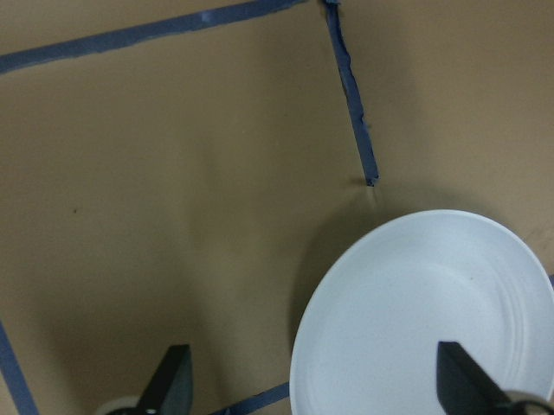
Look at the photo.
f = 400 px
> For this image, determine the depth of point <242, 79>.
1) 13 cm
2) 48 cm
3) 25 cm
3
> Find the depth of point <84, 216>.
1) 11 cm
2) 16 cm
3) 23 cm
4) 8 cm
3
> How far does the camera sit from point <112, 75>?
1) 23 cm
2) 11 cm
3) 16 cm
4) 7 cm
1
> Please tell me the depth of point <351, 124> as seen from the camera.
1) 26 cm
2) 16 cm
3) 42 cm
1
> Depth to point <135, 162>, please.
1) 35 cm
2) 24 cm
2
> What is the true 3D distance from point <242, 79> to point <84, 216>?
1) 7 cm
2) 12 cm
2
